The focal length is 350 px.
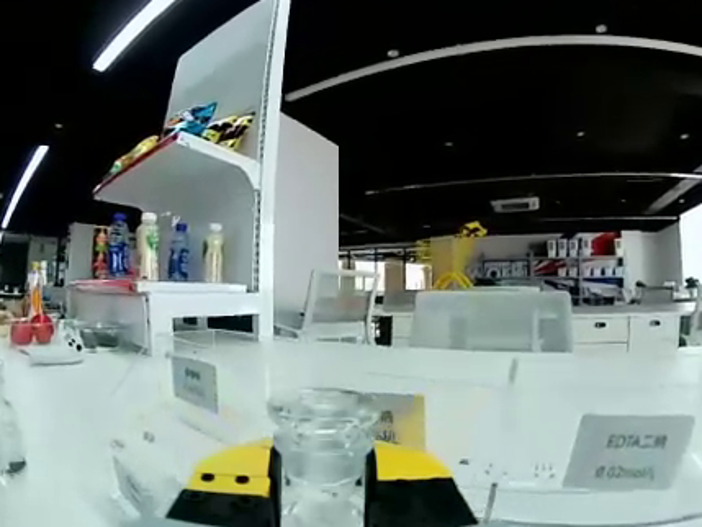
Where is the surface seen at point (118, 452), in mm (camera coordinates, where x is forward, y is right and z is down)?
(154, -142, 117)

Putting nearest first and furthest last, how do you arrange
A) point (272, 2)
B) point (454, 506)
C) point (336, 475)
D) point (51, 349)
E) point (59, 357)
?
point (454, 506) → point (336, 475) → point (59, 357) → point (51, 349) → point (272, 2)

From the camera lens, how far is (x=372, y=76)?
2.80 metres

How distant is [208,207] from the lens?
3.455 feet

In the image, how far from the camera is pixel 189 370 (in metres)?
0.19

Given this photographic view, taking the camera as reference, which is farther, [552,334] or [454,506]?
[552,334]

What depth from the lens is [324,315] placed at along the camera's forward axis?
1.91m

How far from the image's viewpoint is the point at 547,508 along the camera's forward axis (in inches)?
6.57

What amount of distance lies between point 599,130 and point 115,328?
4.41 metres

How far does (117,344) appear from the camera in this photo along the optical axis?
0.69 m

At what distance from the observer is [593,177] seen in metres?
3.98

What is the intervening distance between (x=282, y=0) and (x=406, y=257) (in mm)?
4966

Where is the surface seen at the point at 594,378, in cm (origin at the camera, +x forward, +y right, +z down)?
(46.5, 42.8, 19.2)

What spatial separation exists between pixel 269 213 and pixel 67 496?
2.997 ft

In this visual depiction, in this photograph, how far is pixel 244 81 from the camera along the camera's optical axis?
1.06m

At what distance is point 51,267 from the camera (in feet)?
15.80

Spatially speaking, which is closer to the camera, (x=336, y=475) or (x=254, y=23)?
(x=336, y=475)

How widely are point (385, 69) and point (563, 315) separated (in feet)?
8.16

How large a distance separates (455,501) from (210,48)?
168.2cm

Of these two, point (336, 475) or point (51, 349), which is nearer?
point (336, 475)

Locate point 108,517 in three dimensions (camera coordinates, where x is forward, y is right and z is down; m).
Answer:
(0.134, -0.153, 0.164)

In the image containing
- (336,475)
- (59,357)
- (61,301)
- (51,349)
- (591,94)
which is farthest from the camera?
(61,301)

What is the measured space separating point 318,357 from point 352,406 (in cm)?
68.5
